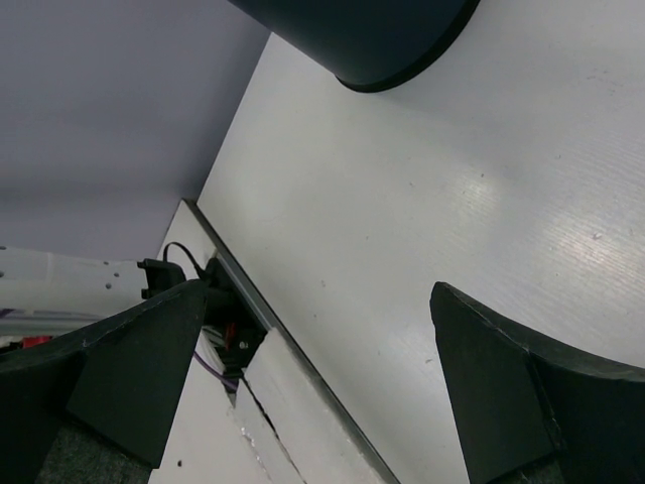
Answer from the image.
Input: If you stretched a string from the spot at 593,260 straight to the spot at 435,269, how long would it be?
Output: Around 13.0 centimeters.
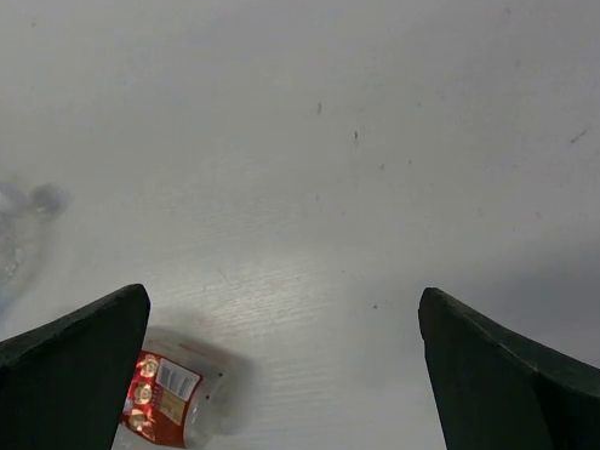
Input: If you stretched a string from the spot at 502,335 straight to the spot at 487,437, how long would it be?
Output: Around 2.1 centimeters.
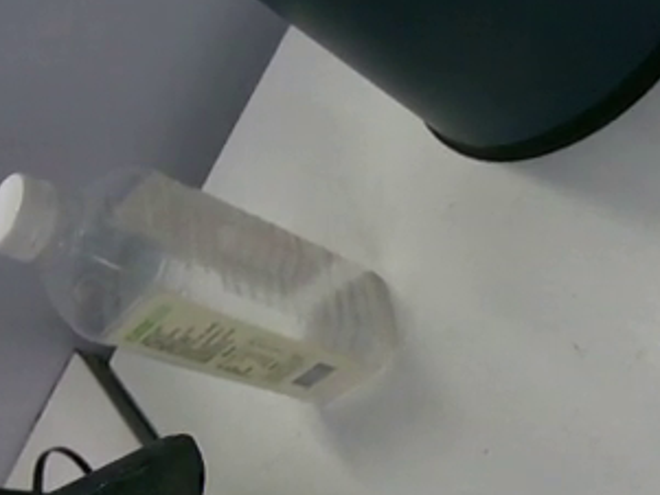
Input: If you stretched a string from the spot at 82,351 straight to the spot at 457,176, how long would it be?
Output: Around 44.2 centimeters.
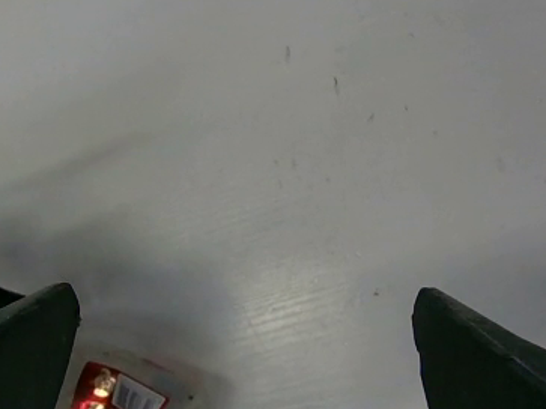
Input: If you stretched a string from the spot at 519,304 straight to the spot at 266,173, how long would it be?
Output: Around 15.3 centimeters.
